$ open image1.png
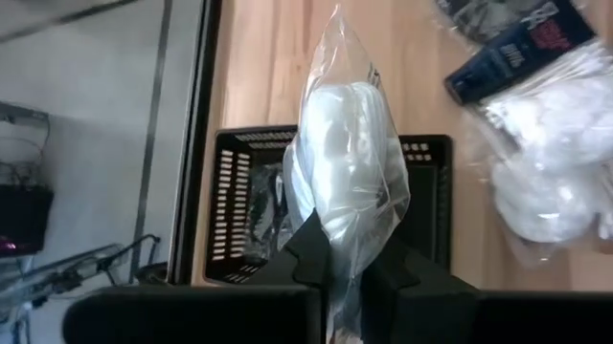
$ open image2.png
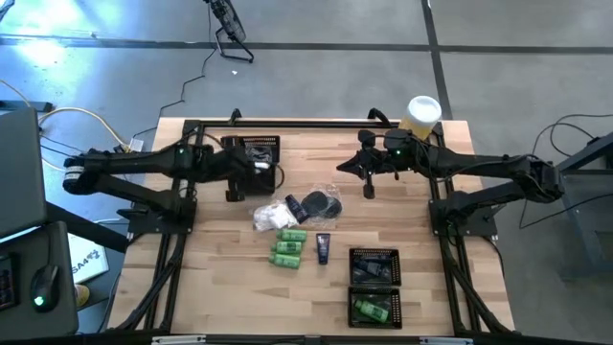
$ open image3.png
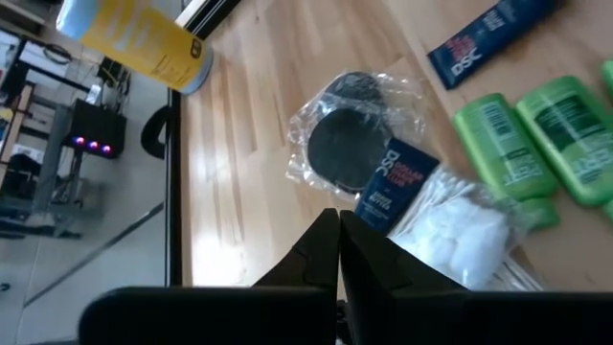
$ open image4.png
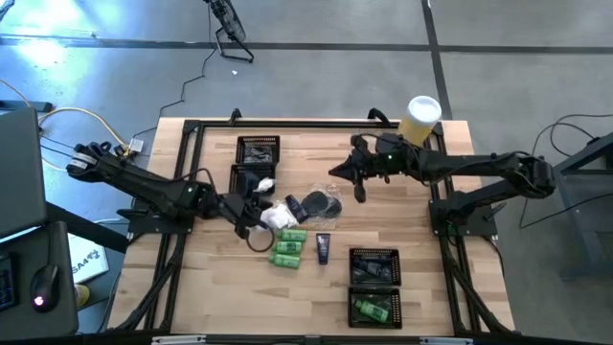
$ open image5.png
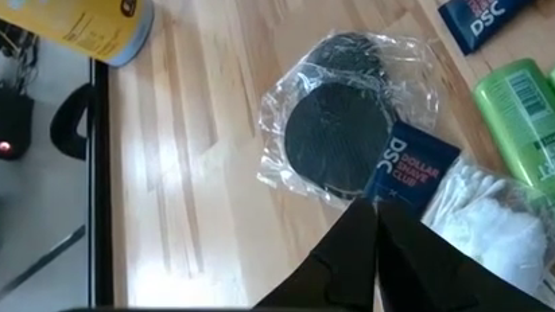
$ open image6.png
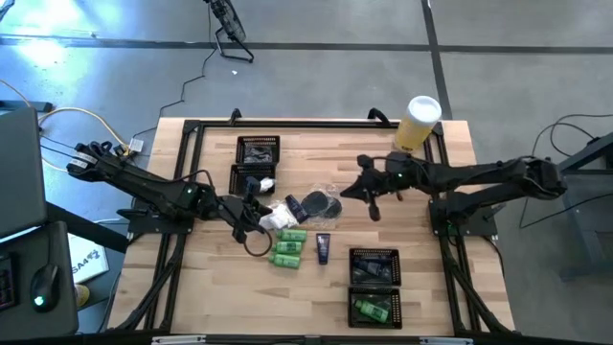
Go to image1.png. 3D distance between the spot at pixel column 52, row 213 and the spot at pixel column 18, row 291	1.19 m
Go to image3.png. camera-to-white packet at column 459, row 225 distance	0.20 m
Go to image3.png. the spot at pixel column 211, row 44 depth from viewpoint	0.61 m
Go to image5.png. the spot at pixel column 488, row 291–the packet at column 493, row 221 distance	0.17 m
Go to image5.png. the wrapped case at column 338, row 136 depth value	0.31 m
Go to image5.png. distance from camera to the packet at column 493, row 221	0.21 m
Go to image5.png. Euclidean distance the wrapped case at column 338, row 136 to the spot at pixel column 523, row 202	0.14 m
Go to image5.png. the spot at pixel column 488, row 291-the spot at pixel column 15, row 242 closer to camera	The spot at pixel column 488, row 291
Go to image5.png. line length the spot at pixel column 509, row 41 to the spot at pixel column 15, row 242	3.50 m
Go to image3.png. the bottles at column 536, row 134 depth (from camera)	0.20 m
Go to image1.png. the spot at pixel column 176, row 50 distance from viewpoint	1.85 m
